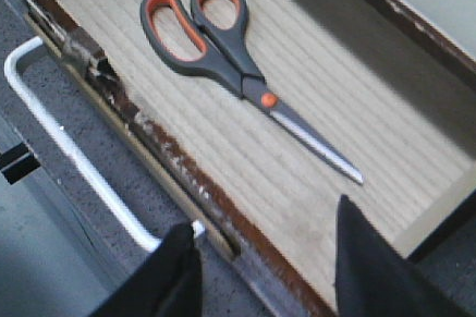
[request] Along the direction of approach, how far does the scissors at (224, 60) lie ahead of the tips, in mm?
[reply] About 251mm, forward only.
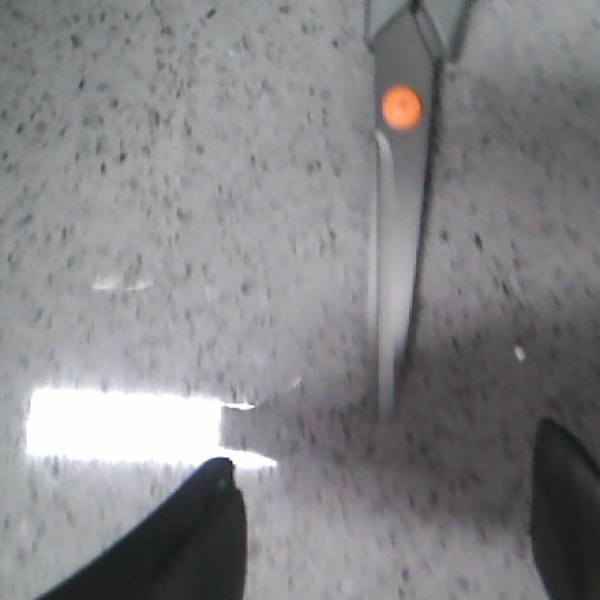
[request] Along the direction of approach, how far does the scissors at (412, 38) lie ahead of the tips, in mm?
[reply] About 91mm, forward only.
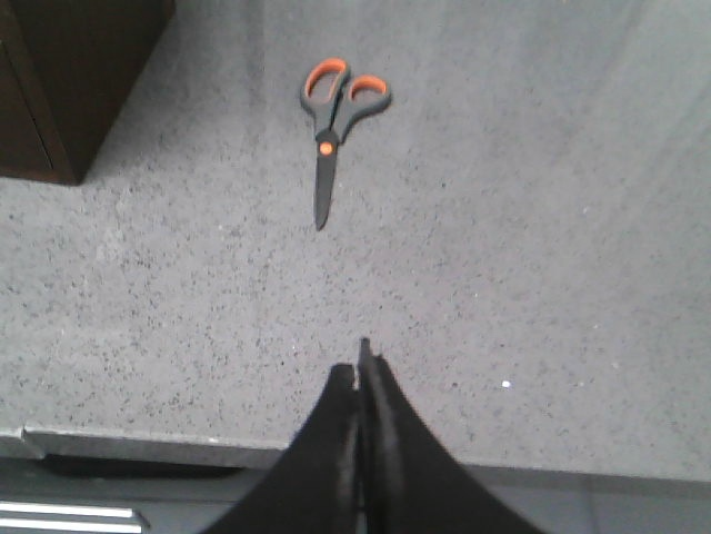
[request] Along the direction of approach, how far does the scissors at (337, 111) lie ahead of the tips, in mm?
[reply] About 380mm, forward only.
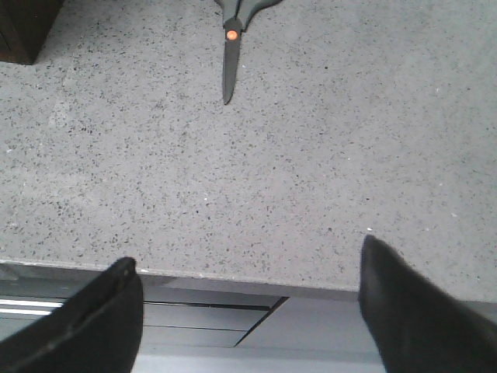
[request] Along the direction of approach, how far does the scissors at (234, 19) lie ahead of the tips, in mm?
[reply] About 320mm, forward only.
